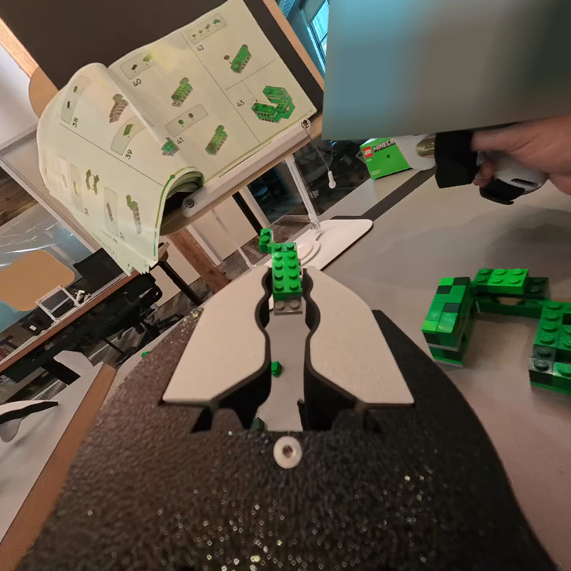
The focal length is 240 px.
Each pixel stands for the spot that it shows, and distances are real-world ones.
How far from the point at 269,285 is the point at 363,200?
1.389 feet

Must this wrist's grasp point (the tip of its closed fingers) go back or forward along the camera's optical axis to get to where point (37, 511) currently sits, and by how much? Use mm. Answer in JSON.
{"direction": "forward", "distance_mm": 91}

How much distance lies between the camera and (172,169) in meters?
0.243

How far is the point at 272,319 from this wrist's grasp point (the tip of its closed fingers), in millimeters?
174

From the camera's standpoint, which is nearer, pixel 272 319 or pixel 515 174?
pixel 515 174

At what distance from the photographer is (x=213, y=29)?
0.312 meters

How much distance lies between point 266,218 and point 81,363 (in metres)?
2.879

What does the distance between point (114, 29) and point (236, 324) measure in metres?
0.425

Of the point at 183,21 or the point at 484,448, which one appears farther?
the point at 183,21

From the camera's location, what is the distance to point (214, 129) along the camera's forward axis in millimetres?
310

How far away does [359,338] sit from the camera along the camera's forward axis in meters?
0.082

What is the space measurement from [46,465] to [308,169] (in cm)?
320.5

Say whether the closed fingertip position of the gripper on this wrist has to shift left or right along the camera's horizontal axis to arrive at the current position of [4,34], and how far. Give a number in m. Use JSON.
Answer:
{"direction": "left", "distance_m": 1.827}

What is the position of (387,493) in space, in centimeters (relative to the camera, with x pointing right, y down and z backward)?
(1.9, 3.8, -4.4)

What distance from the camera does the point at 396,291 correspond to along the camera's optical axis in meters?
0.230

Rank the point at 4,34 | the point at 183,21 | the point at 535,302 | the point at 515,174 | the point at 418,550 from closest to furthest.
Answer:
the point at 418,550 < the point at 535,302 < the point at 515,174 < the point at 183,21 < the point at 4,34

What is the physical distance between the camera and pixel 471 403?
13.1 cm

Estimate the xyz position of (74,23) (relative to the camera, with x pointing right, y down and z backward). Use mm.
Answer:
(-247, -307, -281)

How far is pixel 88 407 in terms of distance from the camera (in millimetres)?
359

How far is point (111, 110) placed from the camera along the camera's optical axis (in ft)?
0.839

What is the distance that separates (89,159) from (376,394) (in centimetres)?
36.1

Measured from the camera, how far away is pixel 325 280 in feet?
0.370

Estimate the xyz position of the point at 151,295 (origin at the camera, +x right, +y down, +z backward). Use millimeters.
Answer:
(-1234, 89, -2212)

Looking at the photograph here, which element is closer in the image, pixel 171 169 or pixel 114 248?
pixel 171 169

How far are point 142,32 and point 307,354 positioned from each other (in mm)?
439

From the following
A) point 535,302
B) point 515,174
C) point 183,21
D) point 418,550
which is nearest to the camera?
point 418,550

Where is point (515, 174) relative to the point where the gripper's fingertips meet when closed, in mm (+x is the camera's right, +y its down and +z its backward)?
(176, -76, -39)
